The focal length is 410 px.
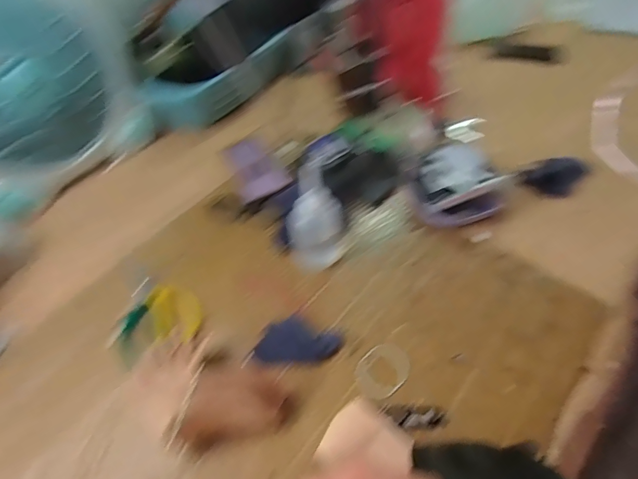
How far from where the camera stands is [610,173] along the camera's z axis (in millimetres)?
644

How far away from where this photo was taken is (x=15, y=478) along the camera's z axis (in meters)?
0.452

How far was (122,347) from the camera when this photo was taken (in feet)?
1.771

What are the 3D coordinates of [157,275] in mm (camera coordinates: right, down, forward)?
(-235, 53, 592)

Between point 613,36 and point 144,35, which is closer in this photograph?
point 144,35

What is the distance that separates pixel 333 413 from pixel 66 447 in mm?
320

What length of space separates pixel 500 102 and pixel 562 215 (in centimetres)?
39.6

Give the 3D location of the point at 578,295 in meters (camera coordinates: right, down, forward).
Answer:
(0.352, 0.076, 0.549)

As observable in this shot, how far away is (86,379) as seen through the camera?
1.766ft

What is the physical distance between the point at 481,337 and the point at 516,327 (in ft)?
0.148

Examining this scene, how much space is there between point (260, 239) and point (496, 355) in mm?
358

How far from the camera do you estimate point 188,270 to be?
592 mm

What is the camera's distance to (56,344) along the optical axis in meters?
0.562

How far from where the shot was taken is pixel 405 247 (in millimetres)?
607

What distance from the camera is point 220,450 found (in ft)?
1.484

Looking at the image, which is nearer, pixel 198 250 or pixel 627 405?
pixel 198 250

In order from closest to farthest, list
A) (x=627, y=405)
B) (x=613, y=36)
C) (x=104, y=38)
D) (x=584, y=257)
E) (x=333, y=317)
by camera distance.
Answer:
(x=333, y=317)
(x=584, y=257)
(x=104, y=38)
(x=613, y=36)
(x=627, y=405)

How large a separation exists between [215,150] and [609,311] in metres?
0.689

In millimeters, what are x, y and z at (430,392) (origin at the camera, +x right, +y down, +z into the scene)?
(131, 179, 476)

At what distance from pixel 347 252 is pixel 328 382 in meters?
0.195

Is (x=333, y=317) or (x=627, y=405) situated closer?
(x=333, y=317)

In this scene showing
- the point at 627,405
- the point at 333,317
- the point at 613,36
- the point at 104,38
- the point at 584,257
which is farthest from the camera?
the point at 627,405

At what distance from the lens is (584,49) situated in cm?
109.0
